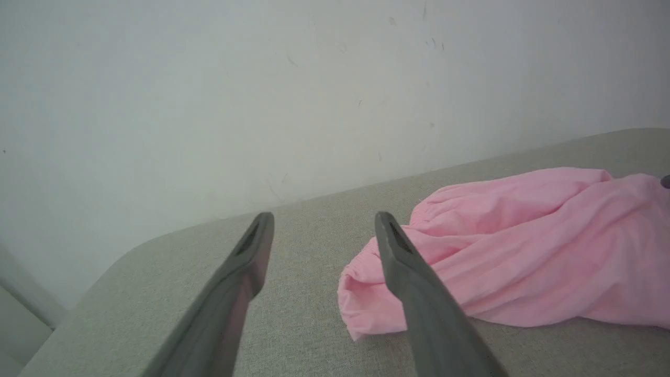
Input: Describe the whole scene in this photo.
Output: A crumpled pink cloth lies on a grey-brown surface, toward the right side of the view. Two dark gripper fingers reach in from the bottom, and a plain pale wall with a few small marks fills the background.
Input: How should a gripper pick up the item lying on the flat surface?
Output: Pinch a raised fold gently between the fingers and lift slowly, since it is soft and floppy.
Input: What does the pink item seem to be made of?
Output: Soft fabric
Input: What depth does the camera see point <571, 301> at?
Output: 6.9 inches
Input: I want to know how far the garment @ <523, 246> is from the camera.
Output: 7.6 inches
